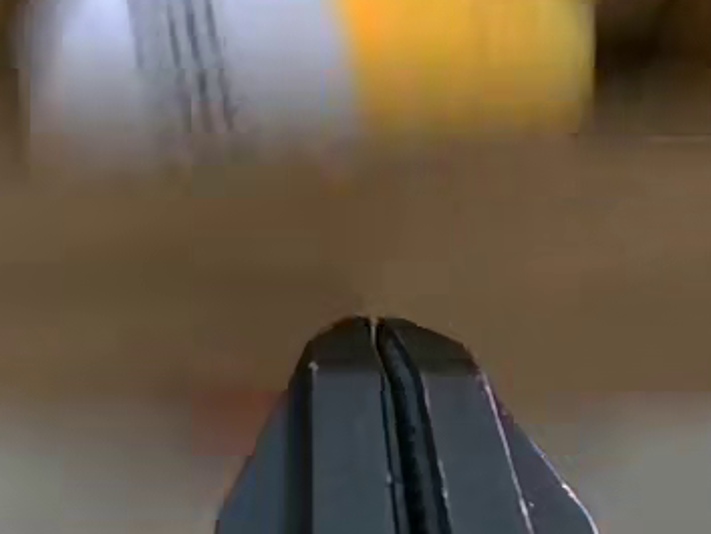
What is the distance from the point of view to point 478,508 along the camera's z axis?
6.2cm

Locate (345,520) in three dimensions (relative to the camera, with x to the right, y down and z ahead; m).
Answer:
(-0.001, 0.019, 0.059)

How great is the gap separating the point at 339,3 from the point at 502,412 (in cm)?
6.6

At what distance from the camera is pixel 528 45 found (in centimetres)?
12.1

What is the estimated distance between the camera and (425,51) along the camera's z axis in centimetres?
11.4

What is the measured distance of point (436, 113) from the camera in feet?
0.370

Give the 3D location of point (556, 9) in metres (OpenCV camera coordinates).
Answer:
(0.031, -0.040, 0.126)

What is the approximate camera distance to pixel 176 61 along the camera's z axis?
0.112 meters

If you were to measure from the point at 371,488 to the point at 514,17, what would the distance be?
8.3 cm

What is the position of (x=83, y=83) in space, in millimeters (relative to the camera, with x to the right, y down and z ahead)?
(-40, -27, 116)

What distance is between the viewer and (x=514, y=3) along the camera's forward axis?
0.396 feet

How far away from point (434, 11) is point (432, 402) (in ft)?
0.218

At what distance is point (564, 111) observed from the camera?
5.03 inches

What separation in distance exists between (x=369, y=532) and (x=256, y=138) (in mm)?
64

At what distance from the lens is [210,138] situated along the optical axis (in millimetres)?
110

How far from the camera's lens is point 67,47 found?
11.7 centimetres
